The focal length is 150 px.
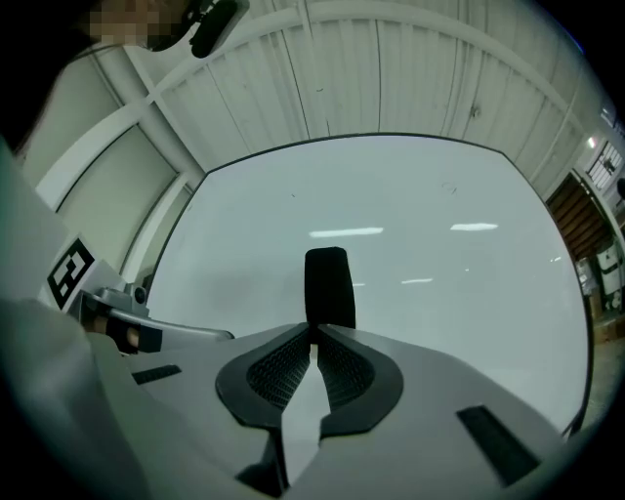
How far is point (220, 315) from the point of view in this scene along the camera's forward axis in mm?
203

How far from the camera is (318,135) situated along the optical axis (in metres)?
1.302

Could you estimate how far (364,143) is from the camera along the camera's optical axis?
348mm

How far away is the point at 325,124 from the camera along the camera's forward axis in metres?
1.198

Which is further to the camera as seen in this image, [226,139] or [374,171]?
[226,139]

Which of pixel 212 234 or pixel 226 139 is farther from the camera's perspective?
pixel 226 139

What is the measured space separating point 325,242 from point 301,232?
4.6 centimetres

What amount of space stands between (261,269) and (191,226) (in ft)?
0.982

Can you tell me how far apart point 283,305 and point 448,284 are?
226 mm

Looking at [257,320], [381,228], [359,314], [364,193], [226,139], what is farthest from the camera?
[226,139]

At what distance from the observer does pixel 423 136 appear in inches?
12.99

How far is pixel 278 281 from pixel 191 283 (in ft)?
0.665

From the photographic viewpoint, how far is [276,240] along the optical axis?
0.804 ft

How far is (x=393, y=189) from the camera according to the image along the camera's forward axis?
246mm

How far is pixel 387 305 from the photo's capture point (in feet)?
0.535

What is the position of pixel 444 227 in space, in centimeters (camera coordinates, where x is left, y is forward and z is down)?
(-21.1, 19.0, -3.6)

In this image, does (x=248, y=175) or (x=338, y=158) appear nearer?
(x=338, y=158)

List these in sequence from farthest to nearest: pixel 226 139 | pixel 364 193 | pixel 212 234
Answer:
pixel 226 139 → pixel 212 234 → pixel 364 193

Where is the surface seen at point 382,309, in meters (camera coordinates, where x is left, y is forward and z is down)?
(-0.083, 0.162, 0.072)

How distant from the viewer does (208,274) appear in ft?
0.809

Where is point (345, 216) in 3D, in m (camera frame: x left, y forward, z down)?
(-0.053, 0.239, -0.056)

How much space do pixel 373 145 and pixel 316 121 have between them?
4.256ft

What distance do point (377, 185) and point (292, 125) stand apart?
1.512 meters
